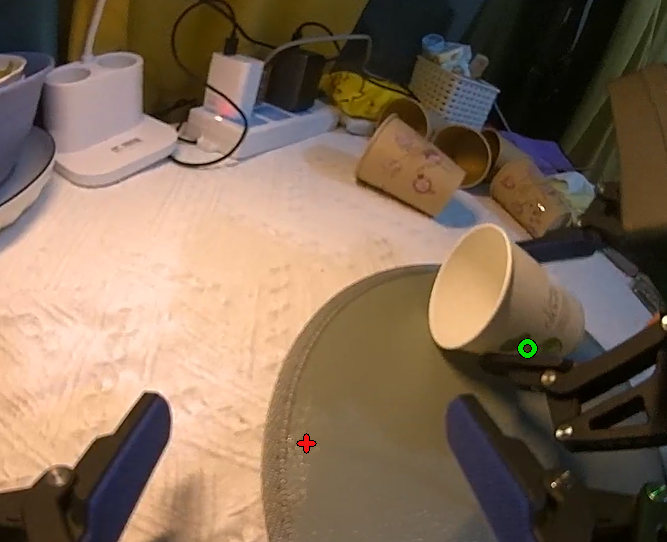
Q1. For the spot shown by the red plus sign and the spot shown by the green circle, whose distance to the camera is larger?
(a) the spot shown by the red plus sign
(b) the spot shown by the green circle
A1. b

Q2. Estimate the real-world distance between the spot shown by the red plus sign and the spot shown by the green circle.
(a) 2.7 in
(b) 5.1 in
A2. b

